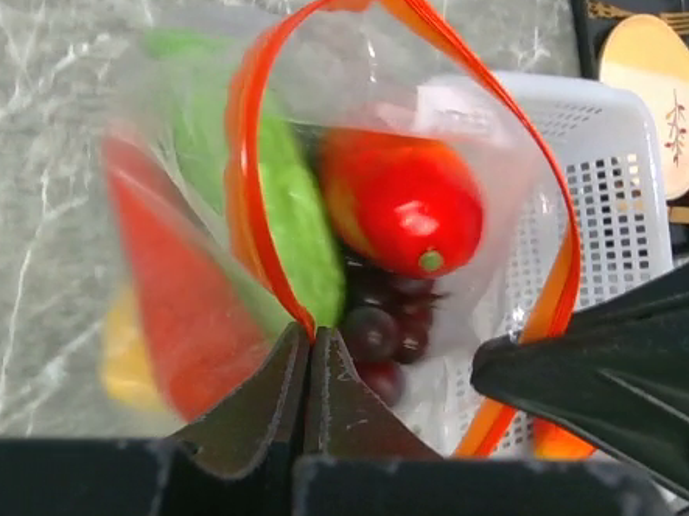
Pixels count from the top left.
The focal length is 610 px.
the point at x=574, y=403 depth (from camera)	7.2 in
the point at x=70, y=41 depth (from camera)	15.1 in
the point at x=593, y=117 depth (from camera)	20.2 in
the point at x=364, y=451 depth (from camera)	3.0 in
